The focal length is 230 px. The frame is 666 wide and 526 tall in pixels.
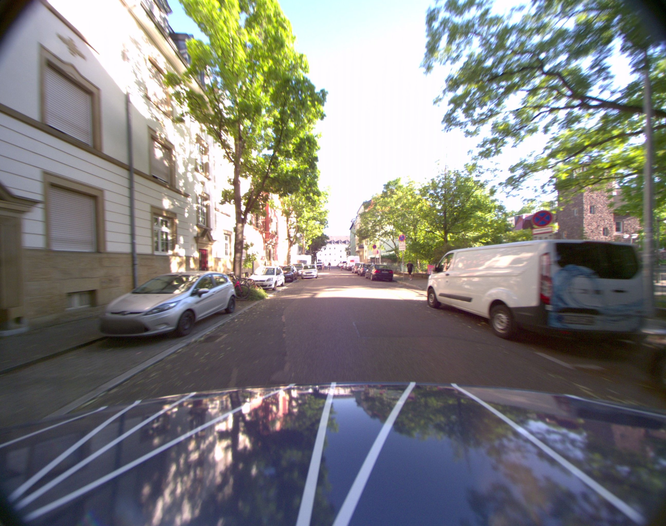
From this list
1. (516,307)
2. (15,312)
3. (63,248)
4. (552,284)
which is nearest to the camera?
(552,284)

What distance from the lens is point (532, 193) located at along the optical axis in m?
10.8

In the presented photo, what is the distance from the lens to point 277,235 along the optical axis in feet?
98.4

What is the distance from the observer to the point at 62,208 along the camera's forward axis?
6.38 m

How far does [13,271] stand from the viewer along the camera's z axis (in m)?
5.21

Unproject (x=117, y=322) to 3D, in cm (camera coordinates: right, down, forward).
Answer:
(-430, 113, 463)

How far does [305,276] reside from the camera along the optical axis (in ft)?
76.3

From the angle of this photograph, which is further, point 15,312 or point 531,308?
point 15,312

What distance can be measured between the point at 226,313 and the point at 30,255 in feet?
15.1

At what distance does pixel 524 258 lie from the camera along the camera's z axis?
4.38 metres

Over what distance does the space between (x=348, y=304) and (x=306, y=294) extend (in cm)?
399

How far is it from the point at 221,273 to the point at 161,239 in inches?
198

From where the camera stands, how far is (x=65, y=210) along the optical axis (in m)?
6.47

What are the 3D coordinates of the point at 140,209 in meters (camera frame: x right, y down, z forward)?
(-7.31, -2.10, 8.82)

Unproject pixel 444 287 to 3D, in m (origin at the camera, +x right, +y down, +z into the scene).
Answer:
(3.35, 0.67, 7.10)

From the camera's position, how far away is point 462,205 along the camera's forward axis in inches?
690

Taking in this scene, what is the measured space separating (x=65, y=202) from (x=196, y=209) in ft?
20.2

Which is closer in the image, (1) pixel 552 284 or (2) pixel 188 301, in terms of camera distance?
(1) pixel 552 284

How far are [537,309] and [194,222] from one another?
1405cm

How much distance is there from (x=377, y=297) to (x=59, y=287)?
10465 millimetres

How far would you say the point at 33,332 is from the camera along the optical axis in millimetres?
5529

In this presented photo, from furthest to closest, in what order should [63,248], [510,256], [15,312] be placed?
[63,248], [15,312], [510,256]
